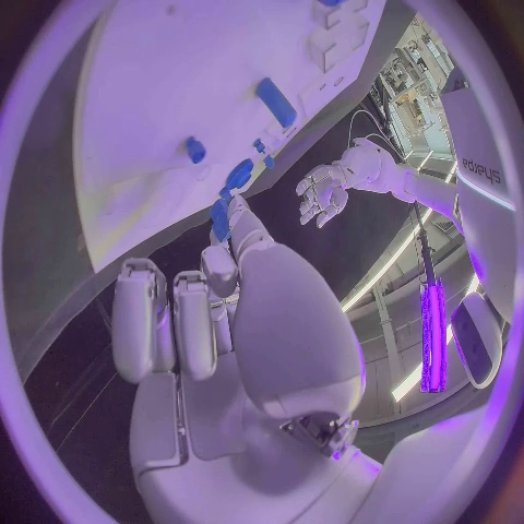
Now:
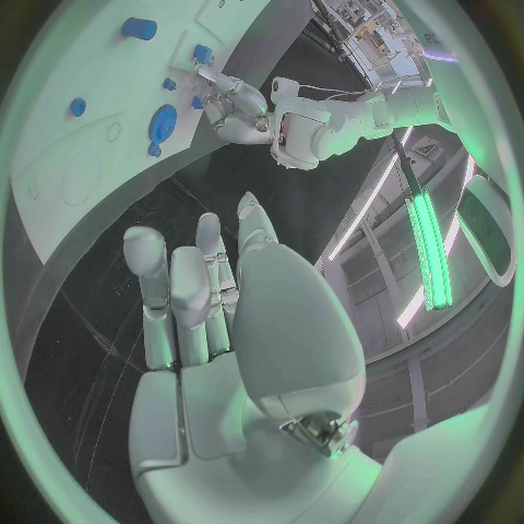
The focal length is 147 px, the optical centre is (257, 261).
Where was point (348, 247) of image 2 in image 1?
[357, 306]
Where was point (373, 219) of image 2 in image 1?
[386, 286]
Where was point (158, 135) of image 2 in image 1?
[235, 183]
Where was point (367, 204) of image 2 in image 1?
[383, 271]
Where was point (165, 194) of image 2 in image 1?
hidden
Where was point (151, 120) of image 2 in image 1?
[233, 170]
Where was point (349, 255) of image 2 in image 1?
[357, 315]
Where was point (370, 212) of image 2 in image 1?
[384, 278]
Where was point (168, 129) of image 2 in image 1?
[243, 179]
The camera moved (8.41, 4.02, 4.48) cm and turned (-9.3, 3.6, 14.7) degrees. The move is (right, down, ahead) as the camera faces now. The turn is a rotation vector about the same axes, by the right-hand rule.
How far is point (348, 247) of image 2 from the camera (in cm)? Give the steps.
Same point in image 1: (357, 306)
Lens distortion: too large to triangulate
Depth ≈ 277.2 cm
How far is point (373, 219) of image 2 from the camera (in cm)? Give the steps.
Same point in image 1: (386, 286)
Lens distortion: too large to triangulate
Depth ≈ 262.5 cm
